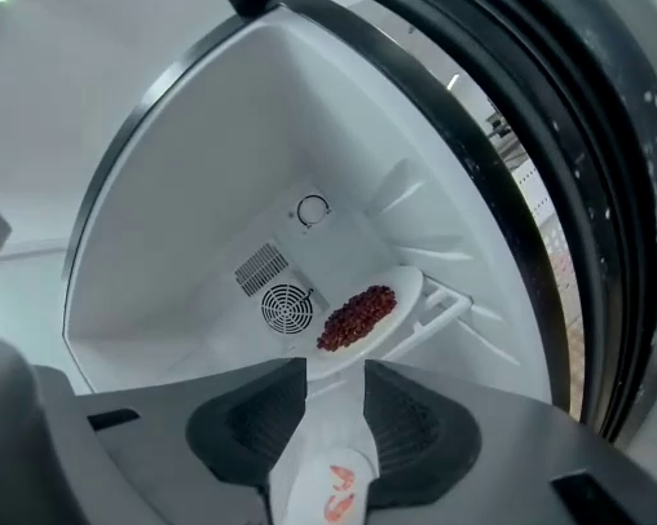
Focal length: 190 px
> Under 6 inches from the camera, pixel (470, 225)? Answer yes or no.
Yes
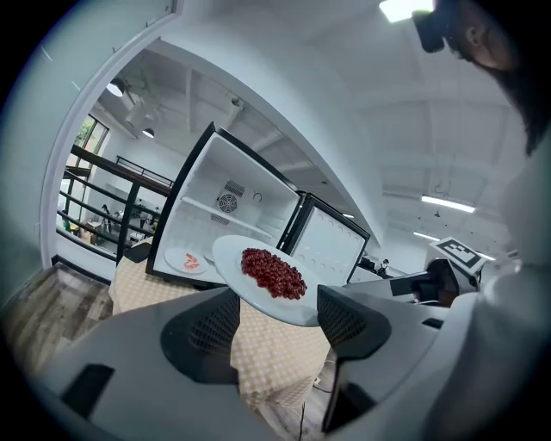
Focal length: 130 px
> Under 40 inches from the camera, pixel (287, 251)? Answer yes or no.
Yes
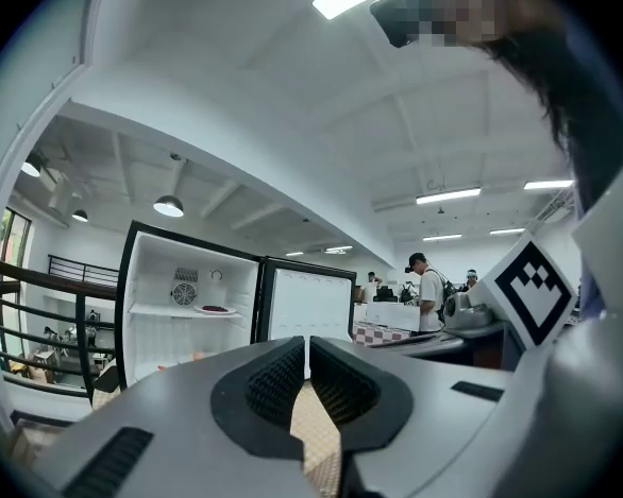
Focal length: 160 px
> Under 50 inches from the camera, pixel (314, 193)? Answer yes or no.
No
